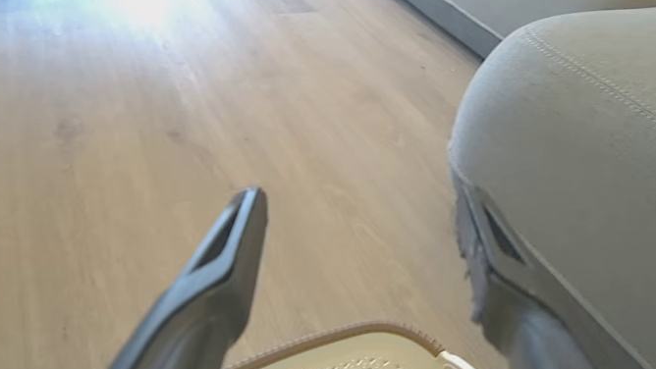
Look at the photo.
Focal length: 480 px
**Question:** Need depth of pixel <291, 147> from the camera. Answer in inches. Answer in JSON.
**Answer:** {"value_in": 34.1}

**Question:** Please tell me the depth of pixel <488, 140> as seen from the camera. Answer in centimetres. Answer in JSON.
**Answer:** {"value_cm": 61.0}

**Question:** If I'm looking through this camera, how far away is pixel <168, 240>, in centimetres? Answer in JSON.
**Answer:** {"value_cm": 69.8}

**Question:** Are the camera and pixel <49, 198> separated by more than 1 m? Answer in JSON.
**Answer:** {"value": false}

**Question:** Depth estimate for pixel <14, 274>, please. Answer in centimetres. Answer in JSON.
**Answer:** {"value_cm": 63.9}

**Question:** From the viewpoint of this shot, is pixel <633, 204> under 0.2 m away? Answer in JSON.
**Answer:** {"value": false}

